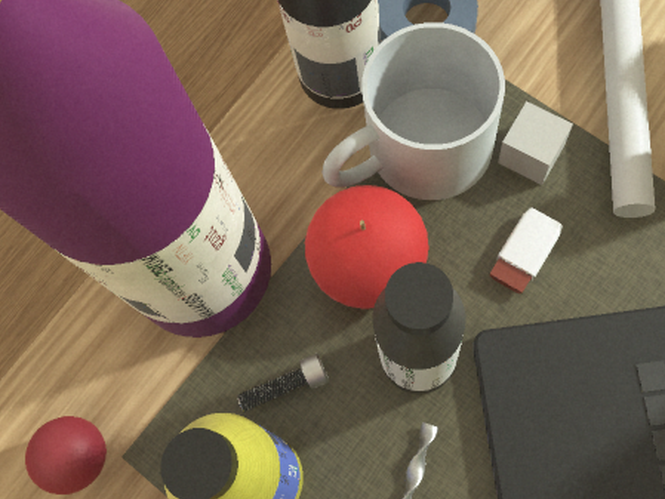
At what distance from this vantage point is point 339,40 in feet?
1.574

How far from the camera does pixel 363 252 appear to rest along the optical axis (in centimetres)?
45.7

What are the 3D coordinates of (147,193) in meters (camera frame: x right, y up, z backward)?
(-0.071, 0.022, -0.326)

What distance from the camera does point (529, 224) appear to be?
507mm

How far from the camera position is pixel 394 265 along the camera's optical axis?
460mm

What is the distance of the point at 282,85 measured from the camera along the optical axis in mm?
569

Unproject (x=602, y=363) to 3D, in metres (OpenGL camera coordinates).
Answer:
(0.156, -0.066, -0.478)

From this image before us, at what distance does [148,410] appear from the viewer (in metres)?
0.511

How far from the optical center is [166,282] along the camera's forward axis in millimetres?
407

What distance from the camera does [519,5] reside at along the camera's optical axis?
1.873 ft

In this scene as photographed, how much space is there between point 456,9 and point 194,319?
0.265m

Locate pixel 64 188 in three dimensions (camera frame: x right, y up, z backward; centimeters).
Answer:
(-9.2, 2.1, -29.6)

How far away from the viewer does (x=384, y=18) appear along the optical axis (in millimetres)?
553
